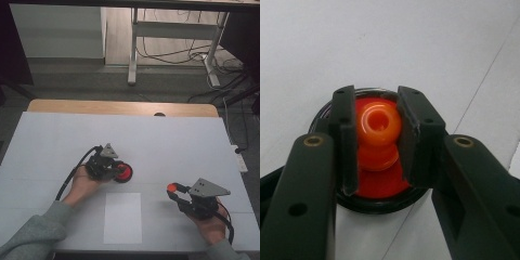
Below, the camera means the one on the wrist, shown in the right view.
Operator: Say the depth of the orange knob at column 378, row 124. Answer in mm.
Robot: 103
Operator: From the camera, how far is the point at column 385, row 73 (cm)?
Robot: 15.5
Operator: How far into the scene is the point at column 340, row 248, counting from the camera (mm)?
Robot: 105
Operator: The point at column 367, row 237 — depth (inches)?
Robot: 4.3
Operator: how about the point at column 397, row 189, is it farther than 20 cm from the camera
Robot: nope
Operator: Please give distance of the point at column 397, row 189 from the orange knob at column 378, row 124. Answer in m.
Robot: 0.031
